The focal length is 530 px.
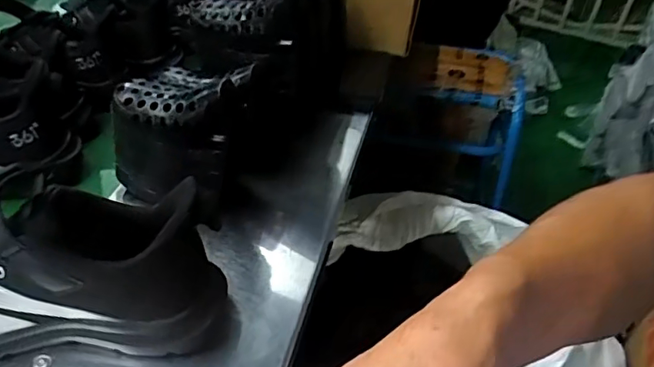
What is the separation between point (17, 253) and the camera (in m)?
0.328

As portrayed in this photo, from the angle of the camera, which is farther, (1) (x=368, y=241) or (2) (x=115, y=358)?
(1) (x=368, y=241)

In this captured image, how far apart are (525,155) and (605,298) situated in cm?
179.1

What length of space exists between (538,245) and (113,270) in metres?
0.264

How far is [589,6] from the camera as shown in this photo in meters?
2.460

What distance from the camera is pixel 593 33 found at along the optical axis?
2.476 m

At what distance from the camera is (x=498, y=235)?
911 millimetres

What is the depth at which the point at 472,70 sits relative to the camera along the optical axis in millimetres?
1172

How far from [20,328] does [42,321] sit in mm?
19

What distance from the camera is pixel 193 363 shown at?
39.4 cm

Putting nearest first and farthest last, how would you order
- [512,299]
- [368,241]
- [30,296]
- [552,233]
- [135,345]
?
1. [512,299]
2. [552,233]
3. [30,296]
4. [135,345]
5. [368,241]

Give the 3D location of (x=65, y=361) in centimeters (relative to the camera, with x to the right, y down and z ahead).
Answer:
(-21.0, 14.3, 40.1)

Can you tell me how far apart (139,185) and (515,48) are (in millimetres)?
1974

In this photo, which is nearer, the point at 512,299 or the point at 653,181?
the point at 512,299

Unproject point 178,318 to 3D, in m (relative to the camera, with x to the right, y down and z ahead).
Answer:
(-0.111, 0.101, 0.381)

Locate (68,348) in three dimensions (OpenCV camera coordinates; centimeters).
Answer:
(-20.4, 13.0, 39.4)

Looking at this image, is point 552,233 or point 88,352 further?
point 88,352

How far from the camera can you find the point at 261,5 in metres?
0.560

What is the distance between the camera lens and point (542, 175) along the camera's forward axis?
2027 millimetres

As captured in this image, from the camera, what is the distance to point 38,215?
33.0 cm

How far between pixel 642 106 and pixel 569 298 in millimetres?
1618

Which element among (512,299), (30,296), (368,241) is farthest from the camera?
(368,241)

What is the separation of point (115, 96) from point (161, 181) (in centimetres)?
8.9
